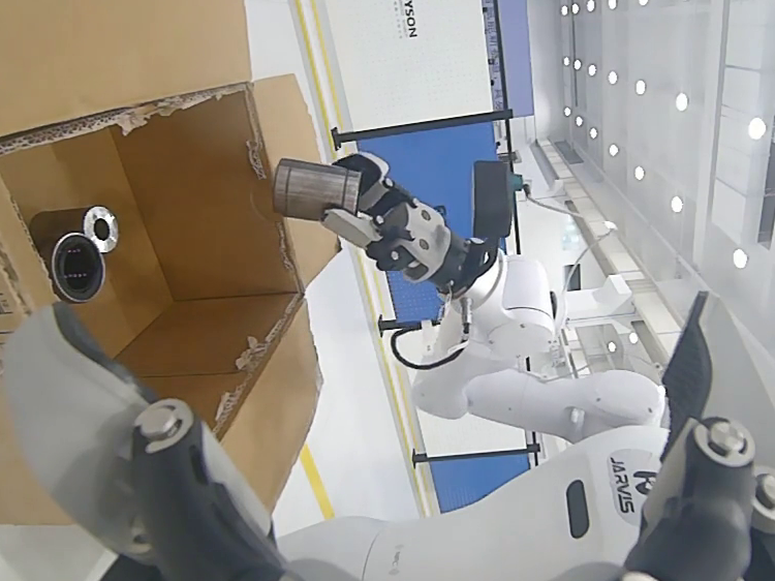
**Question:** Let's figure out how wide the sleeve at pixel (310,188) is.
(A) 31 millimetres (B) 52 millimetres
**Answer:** (B)

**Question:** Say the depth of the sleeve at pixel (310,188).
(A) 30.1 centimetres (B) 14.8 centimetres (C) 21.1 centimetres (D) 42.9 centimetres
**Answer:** (D)

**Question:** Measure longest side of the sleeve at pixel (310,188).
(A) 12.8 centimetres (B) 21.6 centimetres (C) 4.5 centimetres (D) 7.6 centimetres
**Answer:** (D)

